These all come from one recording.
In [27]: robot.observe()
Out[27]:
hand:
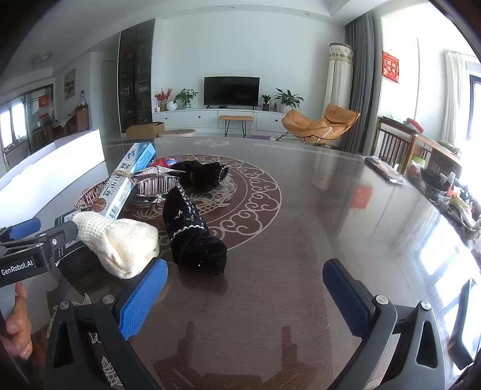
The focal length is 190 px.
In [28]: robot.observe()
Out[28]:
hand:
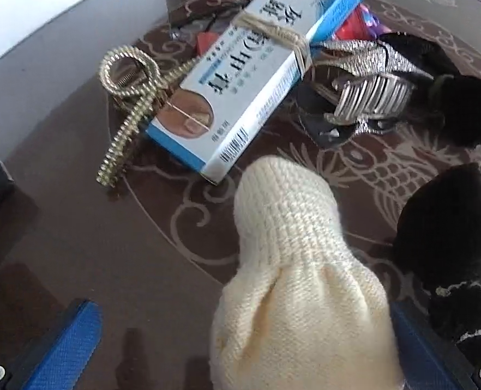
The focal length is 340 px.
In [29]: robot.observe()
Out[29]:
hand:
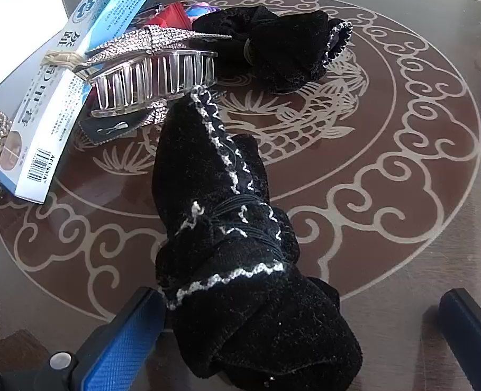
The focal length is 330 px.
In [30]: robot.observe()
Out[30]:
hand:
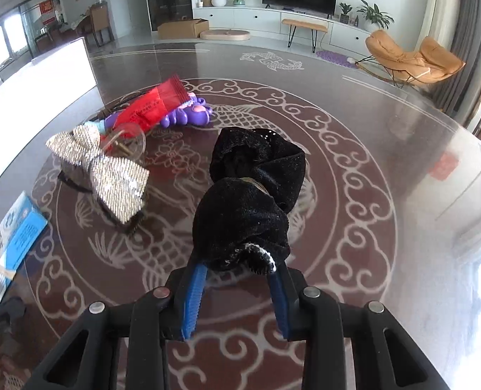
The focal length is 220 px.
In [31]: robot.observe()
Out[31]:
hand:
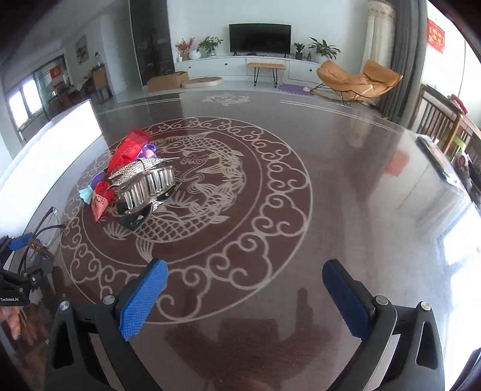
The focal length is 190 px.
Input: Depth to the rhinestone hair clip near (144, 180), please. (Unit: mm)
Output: 162 millimeters
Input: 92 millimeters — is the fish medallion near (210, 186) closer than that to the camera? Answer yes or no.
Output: no
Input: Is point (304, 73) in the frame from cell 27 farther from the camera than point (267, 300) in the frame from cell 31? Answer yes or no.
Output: yes
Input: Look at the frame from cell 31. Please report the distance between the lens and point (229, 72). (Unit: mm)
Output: 2172 millimeters
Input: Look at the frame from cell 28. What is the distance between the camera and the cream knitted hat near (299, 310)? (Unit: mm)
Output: 90 millimeters
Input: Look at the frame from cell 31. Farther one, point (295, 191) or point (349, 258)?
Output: point (295, 191)
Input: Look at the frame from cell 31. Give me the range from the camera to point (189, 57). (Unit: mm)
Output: 2090 millimeters
